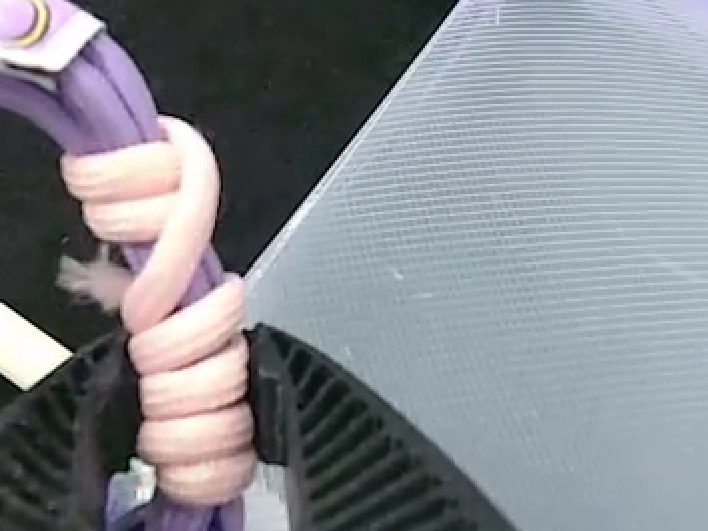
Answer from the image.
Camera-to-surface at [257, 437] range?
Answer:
It's roughly 0.120 meters from the lens.
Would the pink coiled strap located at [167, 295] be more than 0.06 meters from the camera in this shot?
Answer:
Yes
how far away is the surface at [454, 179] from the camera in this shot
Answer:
About 0.263 meters.
